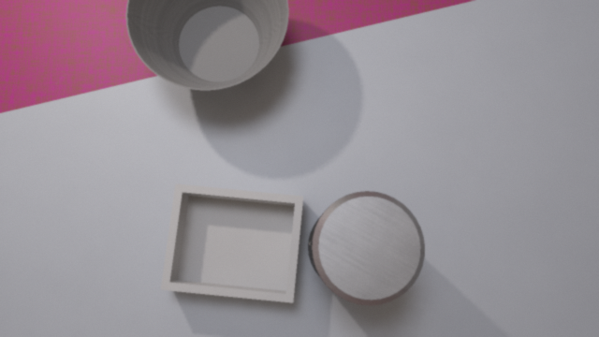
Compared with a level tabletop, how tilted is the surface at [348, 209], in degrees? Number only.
0

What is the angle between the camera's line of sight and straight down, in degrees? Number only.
9

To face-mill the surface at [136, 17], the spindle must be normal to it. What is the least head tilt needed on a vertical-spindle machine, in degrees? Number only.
69

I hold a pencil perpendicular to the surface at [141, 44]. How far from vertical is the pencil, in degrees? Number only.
68

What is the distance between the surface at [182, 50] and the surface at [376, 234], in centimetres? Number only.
25

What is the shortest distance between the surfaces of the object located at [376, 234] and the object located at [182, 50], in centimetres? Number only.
12

